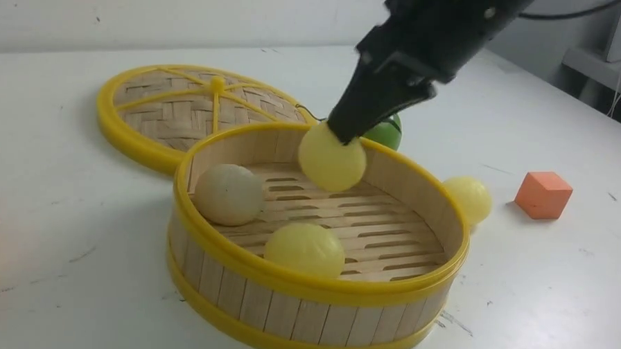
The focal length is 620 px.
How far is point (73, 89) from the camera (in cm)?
63.6
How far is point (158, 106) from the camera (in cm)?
57.7
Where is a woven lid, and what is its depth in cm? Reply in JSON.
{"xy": [178, 102], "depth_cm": 57.9}
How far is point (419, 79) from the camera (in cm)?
39.2
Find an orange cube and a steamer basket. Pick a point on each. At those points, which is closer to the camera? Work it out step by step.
Orange cube: pixel (545, 190), depth ≈ 60.6 cm
Steamer basket: pixel (353, 318), depth ≈ 38.7 cm
Depths: 38.7 < 60.6
Answer: steamer basket
